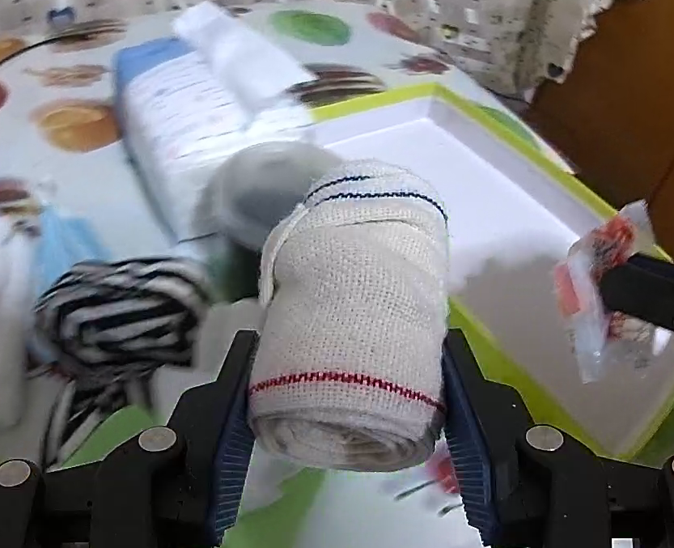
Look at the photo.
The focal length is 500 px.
- How far back from the lens is the spot at (579, 151), in m? No need to be exact.
- Around 1.04 m.
- what's the real distance the spot at (310, 250) to the spot at (241, 362)
[m] No need to be exact.
- Around 0.03 m.
- Am I right that the spot at (636, 117) is closer to the camera than the spot at (241, 362), or not? Yes or no?
- No.
